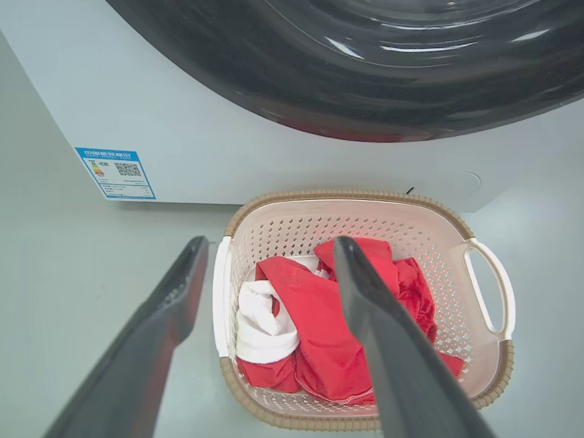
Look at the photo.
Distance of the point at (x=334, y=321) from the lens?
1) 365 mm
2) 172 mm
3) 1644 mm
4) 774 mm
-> 1) 365 mm
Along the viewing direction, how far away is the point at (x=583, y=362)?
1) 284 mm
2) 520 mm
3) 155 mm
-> 2) 520 mm
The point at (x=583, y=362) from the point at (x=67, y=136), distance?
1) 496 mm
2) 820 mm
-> 2) 820 mm
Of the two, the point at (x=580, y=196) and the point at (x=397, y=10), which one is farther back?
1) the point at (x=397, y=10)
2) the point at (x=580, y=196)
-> 2) the point at (x=580, y=196)
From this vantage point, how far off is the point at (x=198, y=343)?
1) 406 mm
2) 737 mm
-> 1) 406 mm
